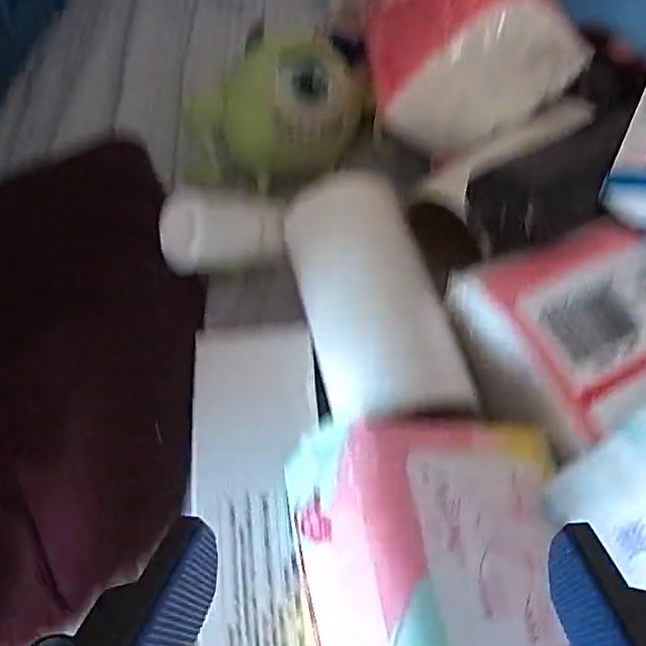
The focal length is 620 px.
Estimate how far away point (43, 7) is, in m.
0.31
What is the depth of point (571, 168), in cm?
19.3
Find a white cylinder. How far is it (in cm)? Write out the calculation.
Position in the image: (387, 350)
Edge pixels: (307, 318), (432, 285)
Apparent span = √((432 - 307)² + (318 - 285)²) = 129 px
True span ≈ 4.2 cm
Depth = focal length · true span / apparent span = 620 · 4.2 / 129 = 20.2 cm
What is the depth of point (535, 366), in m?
0.17
